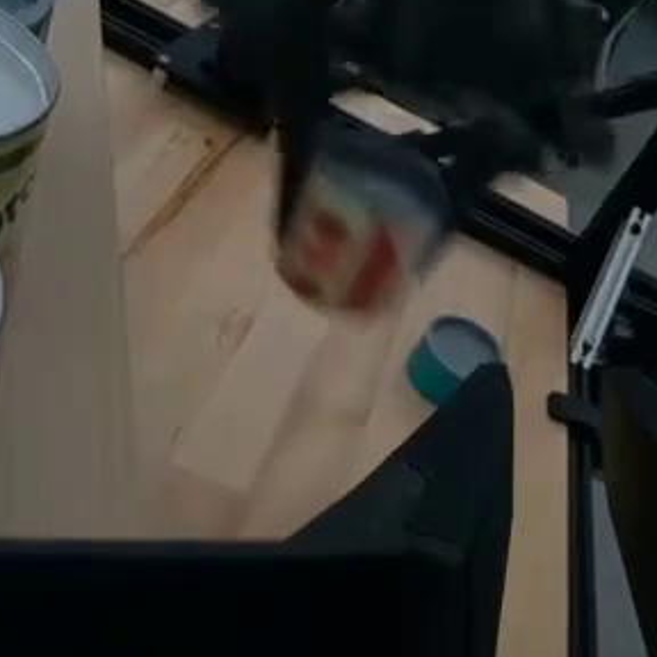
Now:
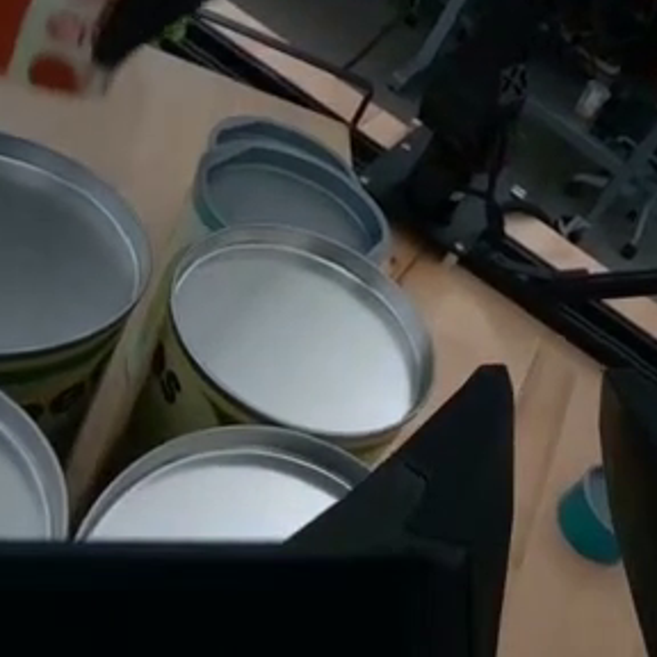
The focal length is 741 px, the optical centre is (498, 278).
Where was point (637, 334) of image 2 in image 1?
[486, 193]
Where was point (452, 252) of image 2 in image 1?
[274, 127]
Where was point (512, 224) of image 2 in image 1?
[343, 97]
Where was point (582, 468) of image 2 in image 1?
[426, 321]
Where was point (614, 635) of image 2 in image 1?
hidden
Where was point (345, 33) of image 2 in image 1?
out of view
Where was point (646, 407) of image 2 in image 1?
on the gripper
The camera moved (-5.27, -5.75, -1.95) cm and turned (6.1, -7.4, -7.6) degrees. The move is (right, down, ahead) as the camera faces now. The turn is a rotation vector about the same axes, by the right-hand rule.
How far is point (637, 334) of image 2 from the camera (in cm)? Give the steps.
Same point in image 1: (486, 193)
Lens distortion: small
With the camera's turn undone = (486, 193) rotated by (-6.1, 7.4, 7.6) degrees = (588, 277)
Parallax in y = 277 - 334 = -57 px
Pixels from centre = 277 - 278 = -1 px
Depth = (focal length * move down - pixels from centre * move ahead) / parallax = (741 * (-5.75) - (-1) * (-1.95)) / (-57) = (-4260.75 - 1.95) / (-57) = -4262.7 / (-57) = 74.8 cm
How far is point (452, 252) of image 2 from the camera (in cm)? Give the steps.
Same point in image 1: (274, 127)
Lens distortion: small
With the camera's turn undone = (274, 127) rotated by (-6.1, 7.4, 7.6) degrees = (393, 190)
Parallax in y = 190 - 252 = -62 px
Pixels from centre = 190 - 278 = -88 px
Depth = (focal length * move down - pixels from centre * move ahead) / parallax = (741 * (-5.75) - (-88) * (-1.95)) / (-62) = (-4260.75 - 171.6) / (-62) = -4432.35 / (-62) = 71.5 cm
